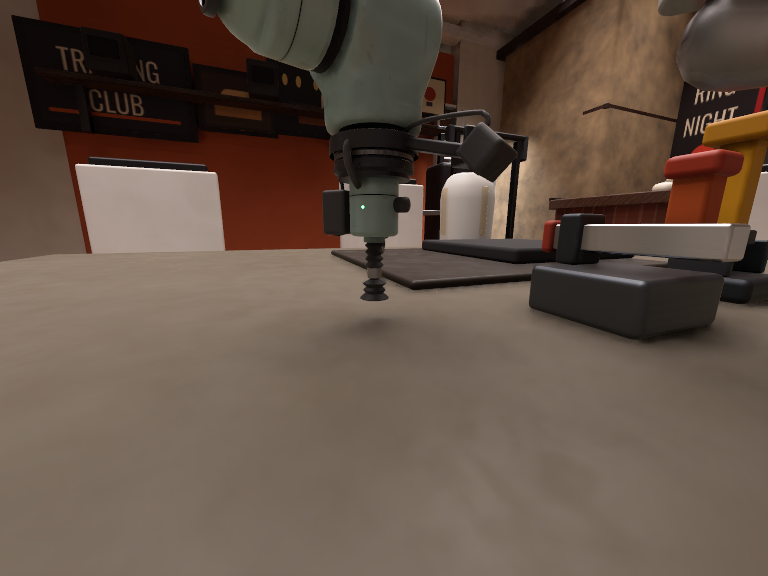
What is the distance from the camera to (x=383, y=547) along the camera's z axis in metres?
0.08

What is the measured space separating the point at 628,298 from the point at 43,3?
4137 millimetres

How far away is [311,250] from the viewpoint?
1.00 meters

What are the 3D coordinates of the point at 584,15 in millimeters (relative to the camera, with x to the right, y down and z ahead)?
(1847, -2510, 2720)

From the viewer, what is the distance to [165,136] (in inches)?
103.55

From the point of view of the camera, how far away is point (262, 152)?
9.906 ft

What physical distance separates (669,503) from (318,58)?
26.7cm

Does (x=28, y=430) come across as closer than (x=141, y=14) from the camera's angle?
Yes

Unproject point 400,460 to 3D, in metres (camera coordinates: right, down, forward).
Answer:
(0.006, 0.062, 0.106)

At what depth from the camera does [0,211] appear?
248.2cm

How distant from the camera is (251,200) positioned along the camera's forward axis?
3067mm

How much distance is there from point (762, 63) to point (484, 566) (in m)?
0.24

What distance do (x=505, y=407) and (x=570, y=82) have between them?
3.86 metres

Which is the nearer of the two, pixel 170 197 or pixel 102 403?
pixel 102 403

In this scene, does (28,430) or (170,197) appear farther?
(170,197)

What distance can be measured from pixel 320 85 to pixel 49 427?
24.2 centimetres

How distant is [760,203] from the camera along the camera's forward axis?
4.389 feet

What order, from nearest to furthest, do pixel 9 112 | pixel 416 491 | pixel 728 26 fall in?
pixel 416 491
pixel 728 26
pixel 9 112

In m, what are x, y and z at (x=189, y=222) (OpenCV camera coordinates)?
(-0.924, -0.311, 1.403)

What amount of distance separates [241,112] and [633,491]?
3496 mm

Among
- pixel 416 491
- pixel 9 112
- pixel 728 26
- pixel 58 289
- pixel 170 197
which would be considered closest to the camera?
pixel 416 491

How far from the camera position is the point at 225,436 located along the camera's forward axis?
117 mm

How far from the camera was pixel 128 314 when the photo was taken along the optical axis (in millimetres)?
276
